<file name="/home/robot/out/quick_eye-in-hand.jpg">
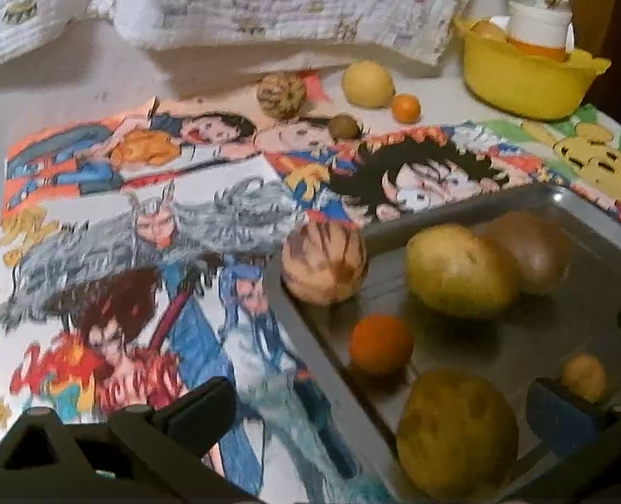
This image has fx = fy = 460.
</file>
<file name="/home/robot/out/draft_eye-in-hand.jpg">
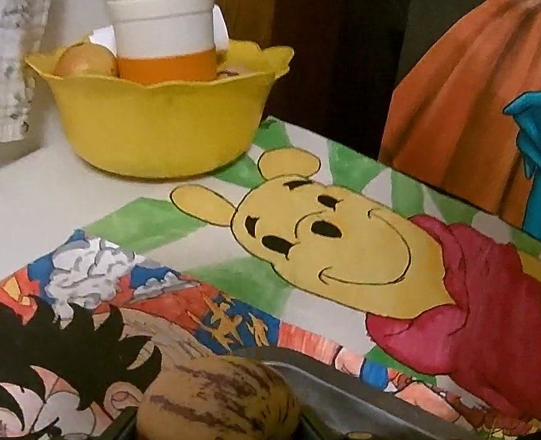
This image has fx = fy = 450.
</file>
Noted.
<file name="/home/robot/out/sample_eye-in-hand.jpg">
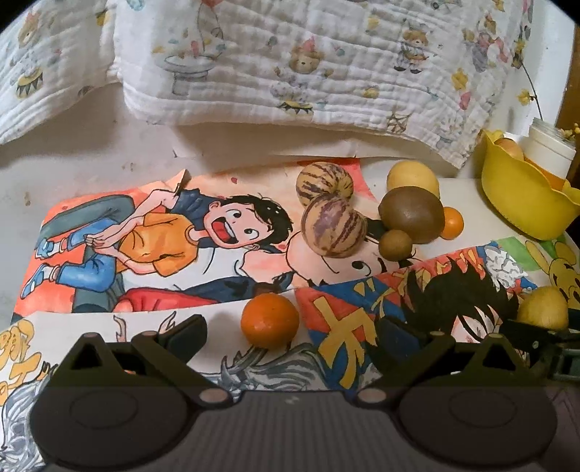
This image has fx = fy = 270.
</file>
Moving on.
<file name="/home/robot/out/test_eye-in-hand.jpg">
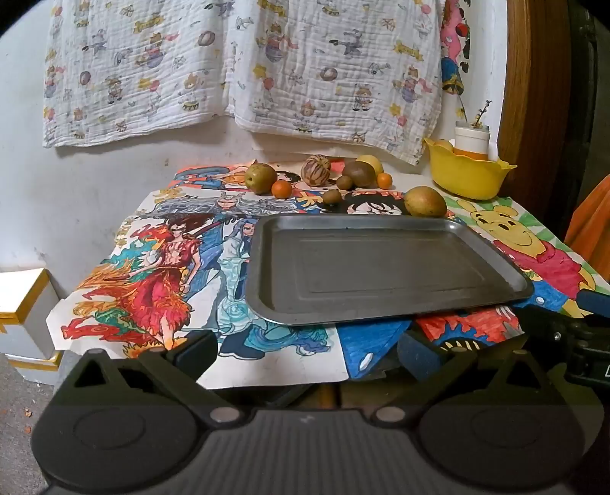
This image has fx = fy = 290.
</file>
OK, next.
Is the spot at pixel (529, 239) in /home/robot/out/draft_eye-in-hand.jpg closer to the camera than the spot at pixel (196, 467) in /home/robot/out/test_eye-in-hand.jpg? no
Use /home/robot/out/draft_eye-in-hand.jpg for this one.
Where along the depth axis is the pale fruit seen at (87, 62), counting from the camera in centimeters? 31.9 centimetres
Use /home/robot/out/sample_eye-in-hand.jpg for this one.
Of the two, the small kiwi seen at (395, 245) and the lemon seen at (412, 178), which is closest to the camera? the small kiwi
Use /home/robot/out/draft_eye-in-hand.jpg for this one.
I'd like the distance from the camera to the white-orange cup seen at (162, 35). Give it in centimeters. 30.6 centimetres
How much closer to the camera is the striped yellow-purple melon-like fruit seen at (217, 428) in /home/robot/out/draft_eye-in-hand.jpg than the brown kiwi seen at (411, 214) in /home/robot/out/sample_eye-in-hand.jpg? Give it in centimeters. 11.0 centimetres
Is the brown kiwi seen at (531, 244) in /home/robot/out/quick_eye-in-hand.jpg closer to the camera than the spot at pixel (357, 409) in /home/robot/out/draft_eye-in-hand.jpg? no
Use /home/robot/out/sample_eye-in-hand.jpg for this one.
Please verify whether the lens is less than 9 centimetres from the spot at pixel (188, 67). no
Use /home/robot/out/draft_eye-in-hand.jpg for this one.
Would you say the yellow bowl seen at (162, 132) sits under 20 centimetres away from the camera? no
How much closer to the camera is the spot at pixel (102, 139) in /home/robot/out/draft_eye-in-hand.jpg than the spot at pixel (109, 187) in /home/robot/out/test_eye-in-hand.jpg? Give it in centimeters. 23.6 centimetres
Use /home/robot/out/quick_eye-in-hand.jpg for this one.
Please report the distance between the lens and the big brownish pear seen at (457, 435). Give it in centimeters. 15.4 centimetres
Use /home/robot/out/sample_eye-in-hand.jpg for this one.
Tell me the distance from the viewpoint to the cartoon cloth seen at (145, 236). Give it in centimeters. 20.9 centimetres
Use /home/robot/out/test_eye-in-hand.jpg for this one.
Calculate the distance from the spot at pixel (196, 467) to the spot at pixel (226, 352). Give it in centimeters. 15.8 centimetres
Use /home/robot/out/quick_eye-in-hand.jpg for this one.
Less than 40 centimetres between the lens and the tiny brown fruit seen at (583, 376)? yes
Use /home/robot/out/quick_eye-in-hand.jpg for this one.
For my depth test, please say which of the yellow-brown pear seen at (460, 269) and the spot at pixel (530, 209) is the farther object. the spot at pixel (530, 209)
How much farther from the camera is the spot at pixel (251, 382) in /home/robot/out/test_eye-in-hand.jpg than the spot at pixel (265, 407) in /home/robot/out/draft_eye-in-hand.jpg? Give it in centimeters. 4.9 centimetres
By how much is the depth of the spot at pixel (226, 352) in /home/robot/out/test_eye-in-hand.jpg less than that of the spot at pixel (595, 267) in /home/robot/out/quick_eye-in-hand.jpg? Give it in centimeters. 11.9 centimetres
